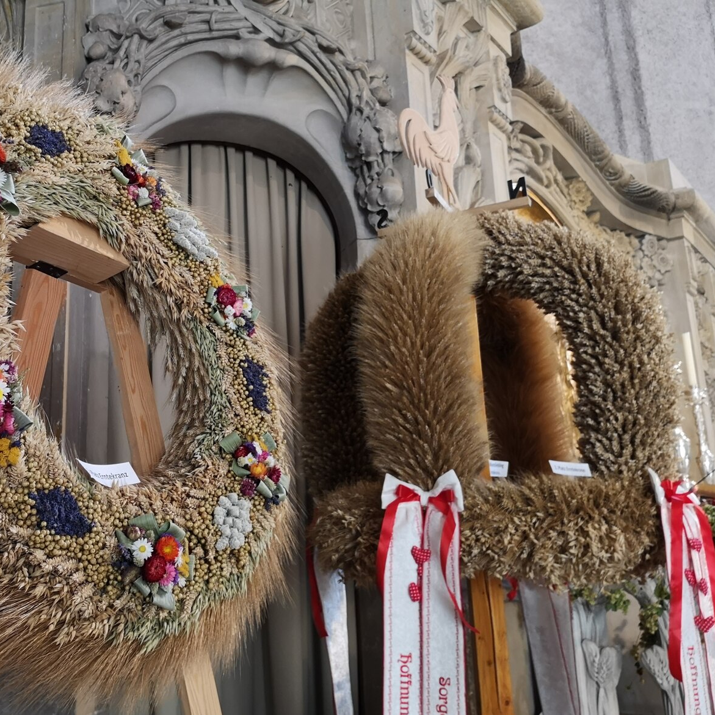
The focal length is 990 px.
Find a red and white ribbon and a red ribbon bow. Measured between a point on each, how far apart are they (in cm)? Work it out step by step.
Red and white ribbon: at (421, 597), depth ≈ 176.5 cm
Red ribbon bow: at (679, 574), depth ≈ 174.1 cm
Gap in the image plane ≈ 45.0 cm
Depth gap = 176.5 - 174.1 = 2.4 cm
Straight-line distance = sqrt(gap in the image plane^2 + depth gap^2) = sqrt(45.0^2 + 2.4^2) = 45.1 cm
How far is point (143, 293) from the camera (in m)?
1.72
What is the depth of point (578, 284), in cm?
189.3
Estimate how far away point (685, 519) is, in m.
1.77
